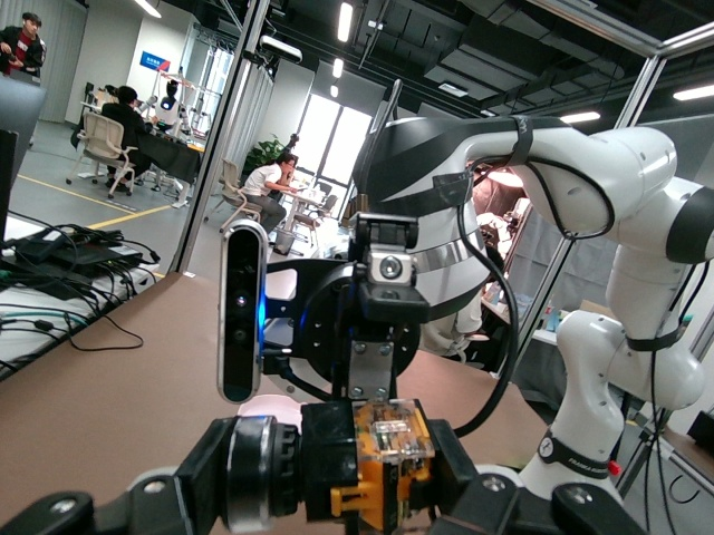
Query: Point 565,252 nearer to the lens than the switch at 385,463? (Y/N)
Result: N
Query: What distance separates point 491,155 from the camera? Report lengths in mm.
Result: 450 millimetres
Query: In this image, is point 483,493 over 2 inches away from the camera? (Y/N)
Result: Y
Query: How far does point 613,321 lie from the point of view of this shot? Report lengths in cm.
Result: 80.8 centimetres
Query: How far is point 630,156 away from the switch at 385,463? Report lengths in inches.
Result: 20.1 inches
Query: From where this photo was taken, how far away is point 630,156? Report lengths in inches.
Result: 19.2 inches
